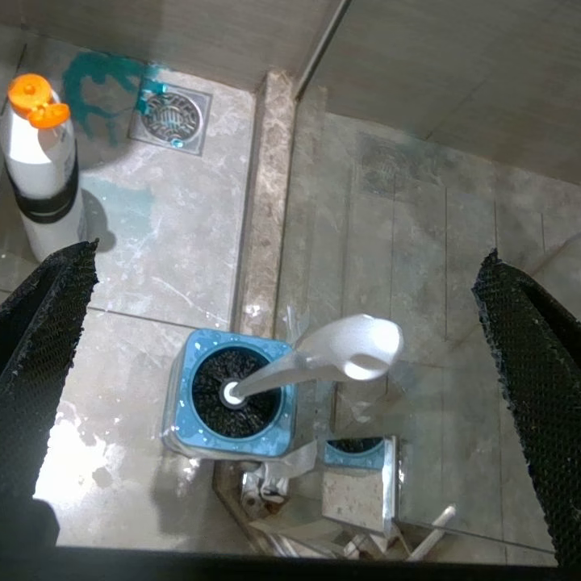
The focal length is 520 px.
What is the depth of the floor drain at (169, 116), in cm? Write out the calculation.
Physical size ≈ 8.1 cm
Endpoints: (146, 110), (204, 125)
Size in the image = √((204 - 146)² + (125 - 110)²) = 60 px
Depth = focal length · physical size / size in the image = 520 · 8.1 / 60 = 70.2 cm
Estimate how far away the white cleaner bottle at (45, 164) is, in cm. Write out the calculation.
Physical size ≈ 5.7 cm
Endpoints: (8, 173), (77, 157)
Size in the image = √((77 - 8)² + (173 - 157)²) = 71 px
Depth = focal length · physical size / size in the image = 520 · 5.7 / 71 = 41.7 cm
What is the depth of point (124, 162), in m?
0.68
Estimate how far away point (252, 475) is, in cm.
53.7
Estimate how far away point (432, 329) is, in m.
0.69
